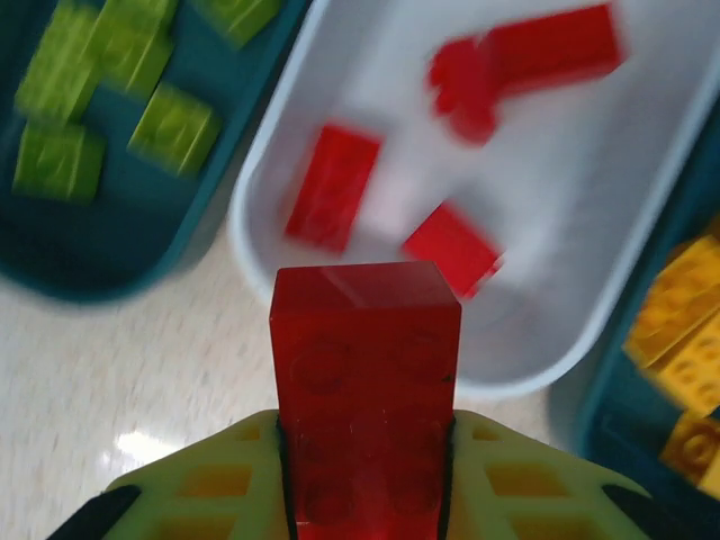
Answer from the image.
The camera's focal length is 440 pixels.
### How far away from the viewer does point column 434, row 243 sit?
About 21.4 cm from the camera.

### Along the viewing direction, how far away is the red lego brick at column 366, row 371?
The camera is 7.3 cm from the red lego brick at column 366, row 371.

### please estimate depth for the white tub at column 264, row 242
Approximately 20.3 cm.

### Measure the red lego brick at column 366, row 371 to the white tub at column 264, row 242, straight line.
About 14.2 cm, straight-line.

